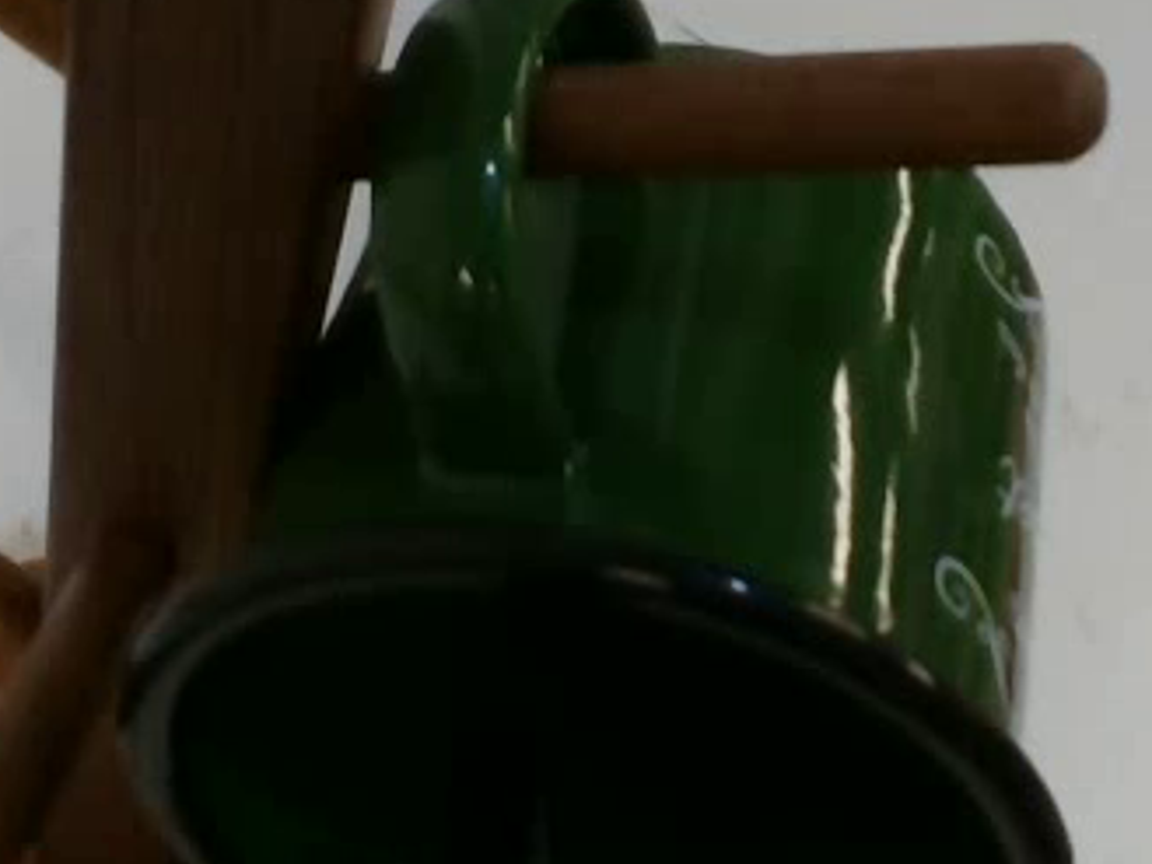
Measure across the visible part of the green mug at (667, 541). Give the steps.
Physical span ~ 7.4 cm
Opposite edges: (304, 381), (1018, 696)
Apparent span = sqrt((1018 - 304)**2 + (696 - 381)**2) = 780 px
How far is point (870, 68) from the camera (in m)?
0.165
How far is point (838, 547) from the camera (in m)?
0.178
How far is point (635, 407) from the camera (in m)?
0.181
